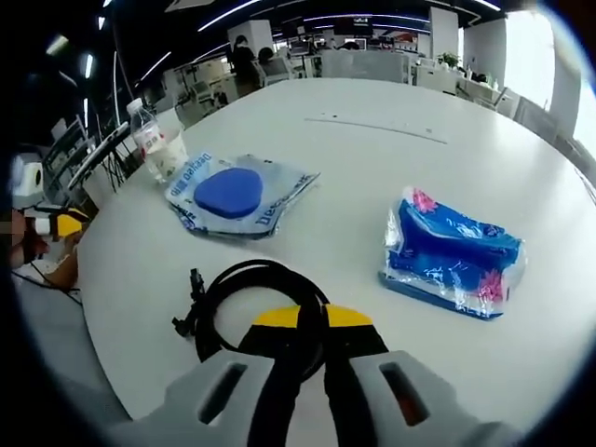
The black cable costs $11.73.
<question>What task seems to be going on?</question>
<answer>Picking up a coiled black cable</answer>
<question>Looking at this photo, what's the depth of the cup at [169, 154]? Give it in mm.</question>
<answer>roughly 229 mm</answer>
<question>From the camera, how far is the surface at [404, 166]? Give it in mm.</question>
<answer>roughly 250 mm</answer>
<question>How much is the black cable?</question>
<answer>$11.73</answer>
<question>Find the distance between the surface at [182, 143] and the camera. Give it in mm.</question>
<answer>roughly 251 mm</answer>
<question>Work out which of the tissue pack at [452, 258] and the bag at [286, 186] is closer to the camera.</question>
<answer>the tissue pack</answer>
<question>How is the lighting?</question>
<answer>Bright table, dark upper left</answer>
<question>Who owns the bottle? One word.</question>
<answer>Unknown</answer>
